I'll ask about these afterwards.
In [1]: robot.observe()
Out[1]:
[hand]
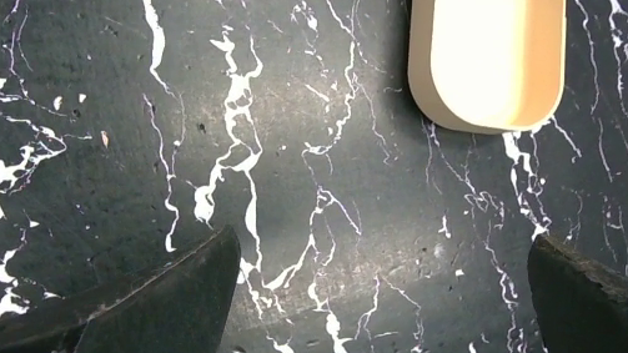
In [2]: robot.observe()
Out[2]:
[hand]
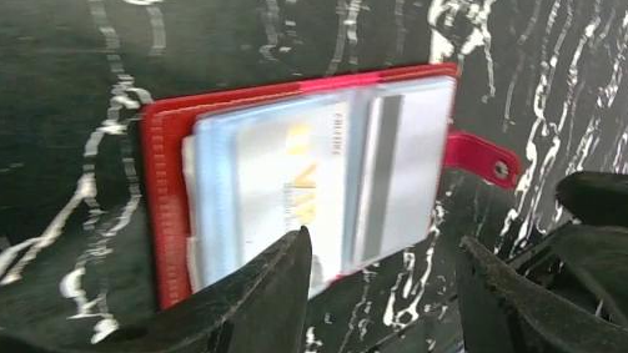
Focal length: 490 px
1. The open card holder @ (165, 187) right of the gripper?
No.
